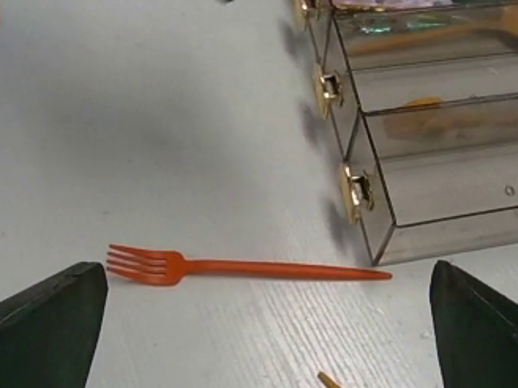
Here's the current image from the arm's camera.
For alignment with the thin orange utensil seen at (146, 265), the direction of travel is left.
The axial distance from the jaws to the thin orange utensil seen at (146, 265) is 14 centimetres.
